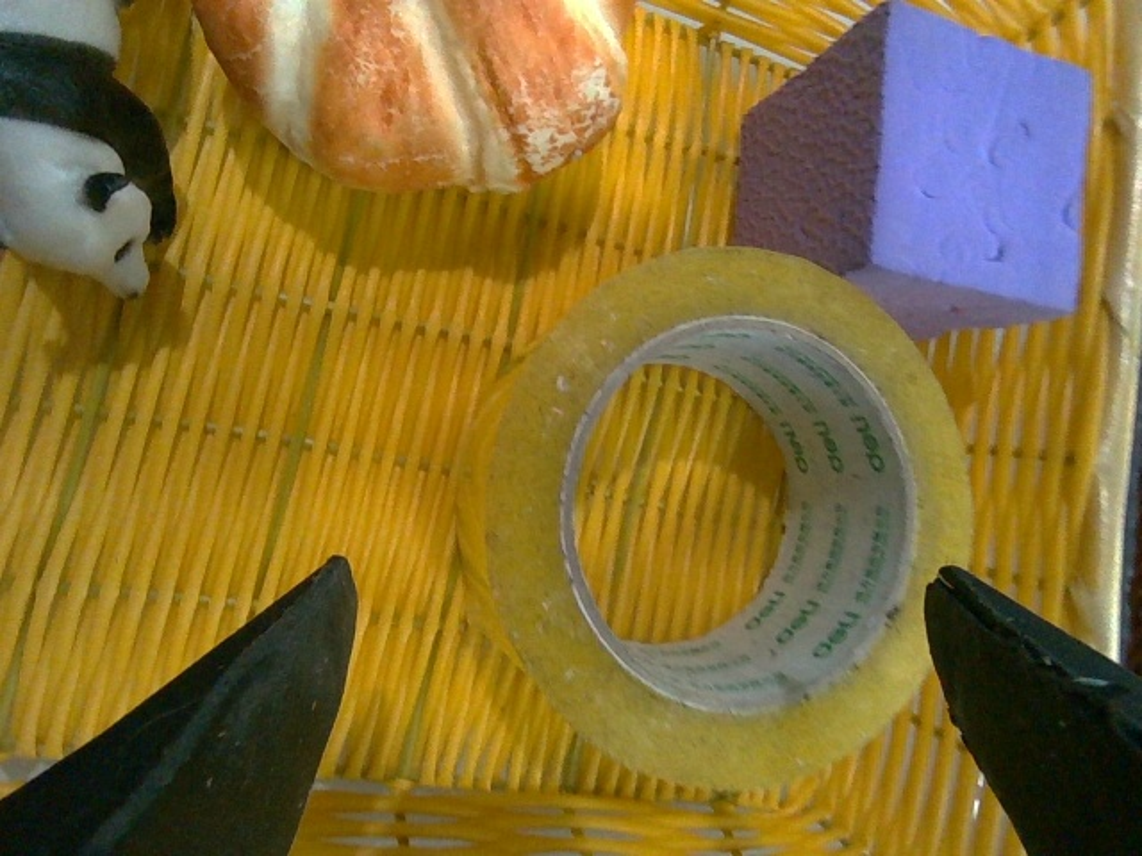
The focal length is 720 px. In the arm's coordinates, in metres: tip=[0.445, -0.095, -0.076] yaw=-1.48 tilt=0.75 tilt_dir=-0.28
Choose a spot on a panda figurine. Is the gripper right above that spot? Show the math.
Panda figurine: at (81, 170)
Where the gripper would land: (555, 580)
Error right in the image ≈ -0.088 m
Error up in the image ≈ 0.071 m
Image right, in the arm's axes = (cos(yaw), sin(yaw)) = (cos(-1.48), sin(-1.48)) = (0.091, -0.996)
Image up, in the arm's axes = (-sin(yaw), cos(yaw)) = (0.996, 0.091)
Move = error right × image right + error up × image up = -0.088 × (0.091, -0.996) + 0.071 × (0.996, 0.091) = (0.063, 0.094) m
Goal = tip + move = (0.445, -0.095) + (0.063, 0.094) = (0.508, -0.001) m
Distance to move = √(0.063² + 0.094²) = 0.113 m
Lined up (within 0.02 m)? 0.113 ≥ 0.02, so no
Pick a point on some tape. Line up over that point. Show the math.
Tape: at (518, 535)
Where the gripper would land: (555, 580)
Error right in the image ≈ -0.008 m
Error up in the image ≈ 0.008 m
Image right, in the arm's axes = (cos(yaw), sin(yaw)) = (cos(-1.48), sin(-1.48)) = (0.091, -0.996)
Image up, in the arm's axes = (-sin(yaw), cos(yaw)) = (0.996, 0.091)
Move = error right × image right + error up × image up = -0.008 × (0.091, -0.996) + 0.008 × (0.996, 0.091) = (0.007, 0.009) m
Goal = tip + move = (0.445, -0.095) + (0.007, 0.009) = (0.452, -0.086) m
Distance to move = √(0.007² + 0.009²) = 0.011 m
Lined up before moving (within 0.02 m)? 0.011 < 0.02, so yes
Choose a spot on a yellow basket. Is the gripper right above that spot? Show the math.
Yellow basket: at (215, 464)
Where the gripper would land: (555, 580)
Error right in the image ≈ -0.066 m
Error up in the image ≈ 0.024 m
Image right, in the arm's axes = (cos(yaw), sin(yaw)) = (cos(-1.48), sin(-1.48)) = (0.091, -0.996)
Image up, in the arm's axes = (-sin(yaw), cos(yaw)) = (0.996, 0.091)
Move = error right × image right + error up × image up = -0.066 × (0.091, -0.996) + 0.024 × (0.996, 0.091) = (0.018, 0.068) m
Goal = tip + move = (0.445, -0.095) + (0.018, 0.068) = (0.463, -0.027) m
Distance to move = √(0.018² + 0.068²) = 0.070 m
Lined up (within 0.02 m)? 0.070 ≥ 0.02, so no
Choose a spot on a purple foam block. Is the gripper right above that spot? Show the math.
Purple foam block: at (946, 170)
Where the gripper would land: (555, 580)
Error right in the image ≈ 0.078 m
Error up in the image ≈ 0.088 m
Image right, in the arm's axes = (cos(yaw), sin(yaw)) = (cos(-1.48), sin(-1.48)) = (0.091, -0.996)
Image up, in the arm's axes = (-sin(yaw), cos(yaw)) = (0.996, 0.091)
Move = error right × image right + error up × image up = 0.078 × (0.091, -0.996) + 0.088 × (0.996, 0.091) = (0.095, -0.070) m
Goal = tip + move = (0.445, -0.095) + (0.095, -0.070) = (0.540, -0.165) m
Distance to move = √(0.095² + (-0.070)²) = 0.118 m
Lined up (within 0.02 m)? 0.118 ≥ 0.02, so no
